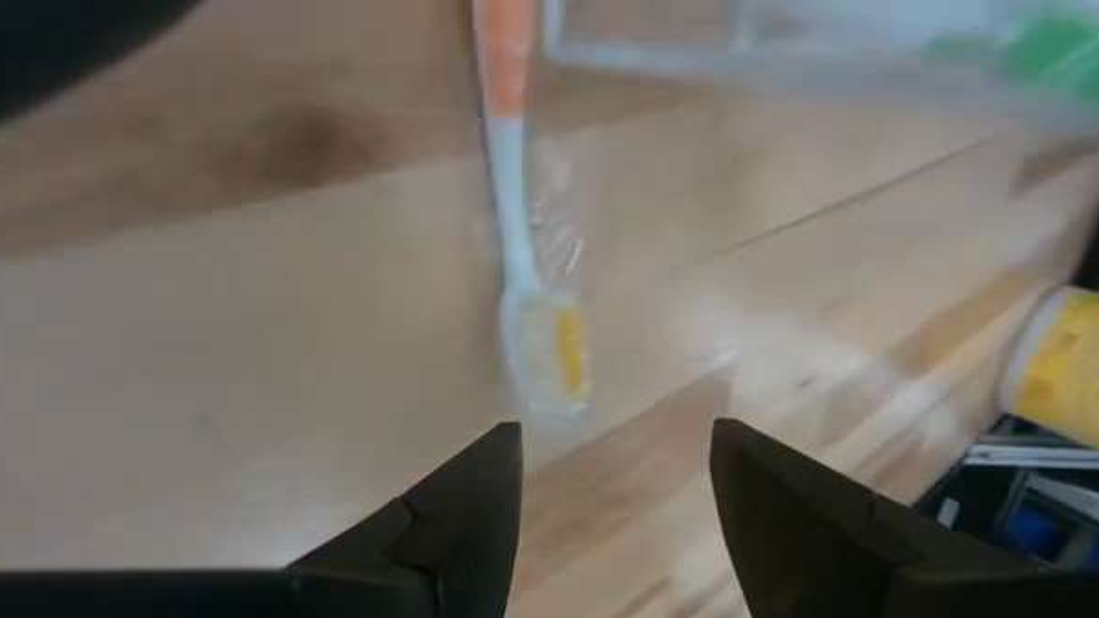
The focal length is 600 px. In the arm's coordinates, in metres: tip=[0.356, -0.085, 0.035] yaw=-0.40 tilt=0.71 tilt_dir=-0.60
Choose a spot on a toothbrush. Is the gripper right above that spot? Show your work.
Toothbrush: pixel (543, 340)
Where the gripper would land: (496, 356)
Error right in the image ≈ 0.013 m
Error up in the image ≈ 0.000 m
Image right, in the arm's axes = (cos(yaw), sin(yaw)) = (cos(-0.40), sin(-0.40)) = (0.921, -0.389)
Image up, in the arm's axes = (-sin(yaw), cos(yaw)) = (0.389, 0.921)
Move = error right × image right + error up × image up = 0.013 × (0.921, -0.389) + 0.000 × (0.389, 0.921) = (0.012, -0.005) m
Goal = tip + move = (0.356, -0.085) + (0.012, -0.005) = (0.368, -0.090) m
Distance to move = √(0.012² + (-0.005)²) = 0.013 m
Lined up (within 0.02 m)? 0.013 < 0.02, so yes
